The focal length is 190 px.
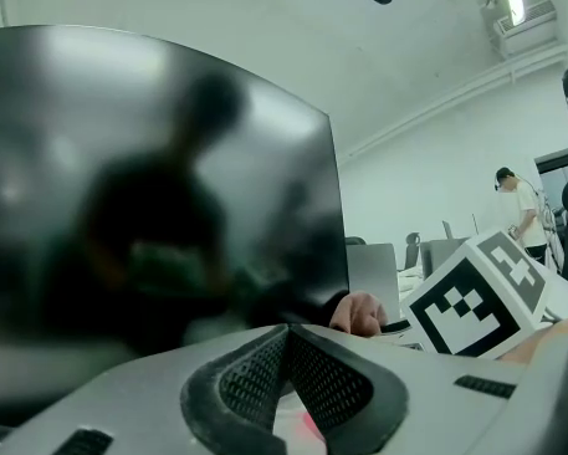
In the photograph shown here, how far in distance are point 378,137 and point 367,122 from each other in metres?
0.488

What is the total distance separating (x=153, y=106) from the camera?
0.425 ft

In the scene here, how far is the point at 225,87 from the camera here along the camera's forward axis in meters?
0.173

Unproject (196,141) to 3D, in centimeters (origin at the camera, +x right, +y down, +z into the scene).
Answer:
(-7.9, -7.9, 15.4)

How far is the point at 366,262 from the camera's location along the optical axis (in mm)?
416

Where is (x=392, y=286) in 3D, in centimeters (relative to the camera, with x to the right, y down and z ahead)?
(29.3, 15.9, 45.1)

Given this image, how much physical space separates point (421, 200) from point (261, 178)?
9.846 feet

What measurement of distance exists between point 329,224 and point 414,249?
245.2 cm

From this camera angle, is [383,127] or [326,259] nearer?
[326,259]

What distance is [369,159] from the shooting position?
3.085 m

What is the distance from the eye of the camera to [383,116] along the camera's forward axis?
276.6 centimetres

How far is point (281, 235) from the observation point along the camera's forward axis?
0.198 meters

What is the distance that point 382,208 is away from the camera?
2869mm

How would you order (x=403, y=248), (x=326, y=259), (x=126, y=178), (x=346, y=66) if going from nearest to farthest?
(x=126, y=178) < (x=326, y=259) < (x=346, y=66) < (x=403, y=248)

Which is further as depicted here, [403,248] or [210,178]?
[403,248]

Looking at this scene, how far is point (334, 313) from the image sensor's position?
222 mm

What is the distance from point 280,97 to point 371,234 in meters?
3.178

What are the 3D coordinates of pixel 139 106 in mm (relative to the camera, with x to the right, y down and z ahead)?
(-124, -105, 122)

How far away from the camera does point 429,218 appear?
2.267m

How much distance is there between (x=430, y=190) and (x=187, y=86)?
3.081 m

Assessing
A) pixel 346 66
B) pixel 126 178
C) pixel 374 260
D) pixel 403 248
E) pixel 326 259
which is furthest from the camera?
pixel 403 248

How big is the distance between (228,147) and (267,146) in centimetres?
4.7

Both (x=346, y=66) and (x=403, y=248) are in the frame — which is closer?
(x=346, y=66)
